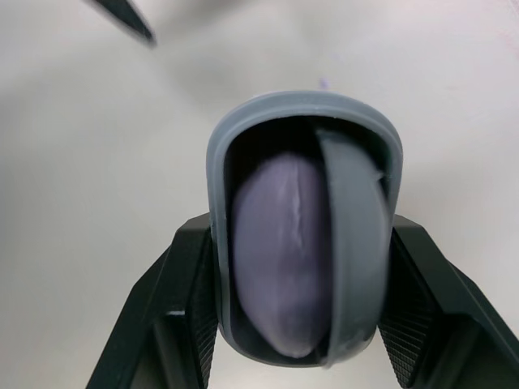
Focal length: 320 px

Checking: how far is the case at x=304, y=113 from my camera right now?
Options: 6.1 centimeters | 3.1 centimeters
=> 6.1 centimeters
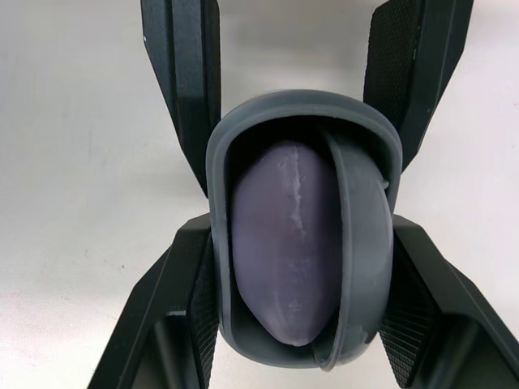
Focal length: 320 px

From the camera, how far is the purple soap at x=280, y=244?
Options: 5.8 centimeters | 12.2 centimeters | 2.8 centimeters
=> 5.8 centimeters
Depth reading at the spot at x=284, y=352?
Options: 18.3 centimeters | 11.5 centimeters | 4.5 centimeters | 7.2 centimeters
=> 7.2 centimeters
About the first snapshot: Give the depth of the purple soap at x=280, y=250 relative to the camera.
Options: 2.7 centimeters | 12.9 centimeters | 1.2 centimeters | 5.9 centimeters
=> 5.9 centimeters
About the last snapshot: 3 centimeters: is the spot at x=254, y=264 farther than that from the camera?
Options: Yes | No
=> Yes
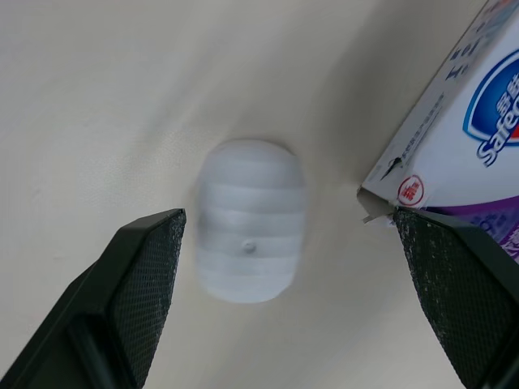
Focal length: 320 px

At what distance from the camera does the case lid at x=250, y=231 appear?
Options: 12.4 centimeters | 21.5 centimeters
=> 12.4 centimeters
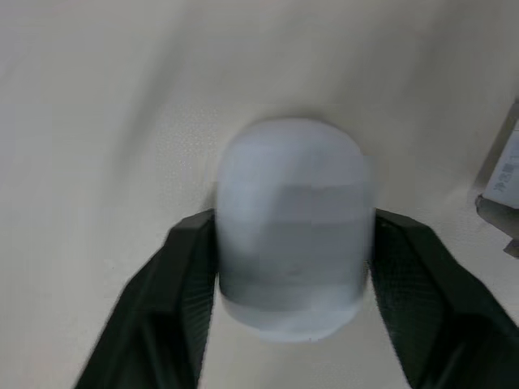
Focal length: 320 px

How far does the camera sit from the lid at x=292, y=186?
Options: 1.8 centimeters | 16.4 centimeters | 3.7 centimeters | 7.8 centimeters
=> 7.8 centimeters
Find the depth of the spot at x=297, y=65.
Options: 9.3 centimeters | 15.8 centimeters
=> 9.3 centimeters
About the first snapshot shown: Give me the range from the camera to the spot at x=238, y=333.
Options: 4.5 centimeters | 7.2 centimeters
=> 7.2 centimeters
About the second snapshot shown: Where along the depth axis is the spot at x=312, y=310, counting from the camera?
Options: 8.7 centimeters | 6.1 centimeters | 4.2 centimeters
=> 6.1 centimeters
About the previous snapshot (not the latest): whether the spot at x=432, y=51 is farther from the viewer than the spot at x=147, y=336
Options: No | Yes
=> Yes
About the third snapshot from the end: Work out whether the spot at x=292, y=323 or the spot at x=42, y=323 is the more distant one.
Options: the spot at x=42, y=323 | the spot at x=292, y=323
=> the spot at x=42, y=323
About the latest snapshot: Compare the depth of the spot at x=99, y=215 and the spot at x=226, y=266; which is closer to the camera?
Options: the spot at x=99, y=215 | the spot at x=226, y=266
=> the spot at x=226, y=266
